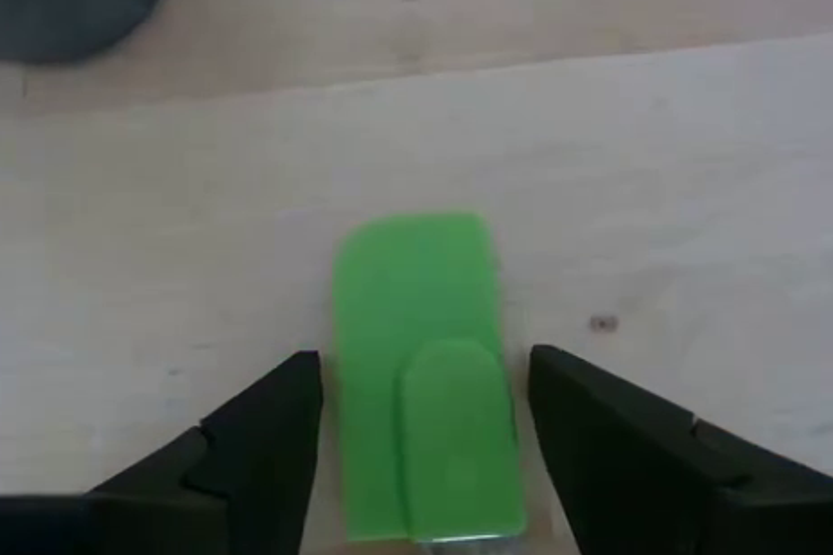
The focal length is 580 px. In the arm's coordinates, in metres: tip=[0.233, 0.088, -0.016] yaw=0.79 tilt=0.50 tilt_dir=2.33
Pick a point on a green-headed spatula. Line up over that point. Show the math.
Green-headed spatula: pixel (419, 385)
Going straight down, the gripper lands at: (419, 369)
Offset right in the picture ≈ 0.000 m
Offset up in the picture ≈ -0.003 m
Picture right, in the arm's axes = (cos(yaw), sin(yaw)) = (cos(0.79), sin(0.79)) = (0.704, 0.710)
Picture up, in the arm's axes = (-sin(yaw), cos(yaw)) = (-0.710, 0.704)
Move = offset right × picture right + offset up × picture up = 0.000 × (0.704, 0.710) + (-0.003) × (-0.710, 0.704) = (0.002, -0.002) m
Target = tip + move = (0.233, 0.088) + (0.002, -0.002) = (0.235, 0.086) m
Length of the move = √(0.002² + (-0.002)²) = 0.003 m
Lined up before moving (within 0.02 m)? 0.003 < 0.02, so yes
